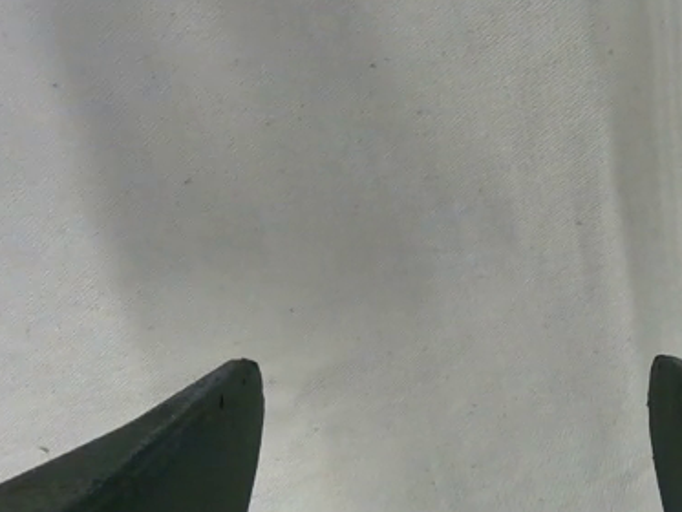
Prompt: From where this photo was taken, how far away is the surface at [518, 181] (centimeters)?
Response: 17.5 centimeters.

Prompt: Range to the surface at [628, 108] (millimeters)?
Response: 170 millimeters.

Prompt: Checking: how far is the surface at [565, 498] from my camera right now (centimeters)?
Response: 20.6 centimeters.

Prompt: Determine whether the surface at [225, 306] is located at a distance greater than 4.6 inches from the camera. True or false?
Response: True.

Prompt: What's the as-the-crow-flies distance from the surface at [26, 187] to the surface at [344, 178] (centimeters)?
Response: 6.4 centimeters.

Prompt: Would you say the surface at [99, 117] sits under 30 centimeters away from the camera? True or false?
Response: True.

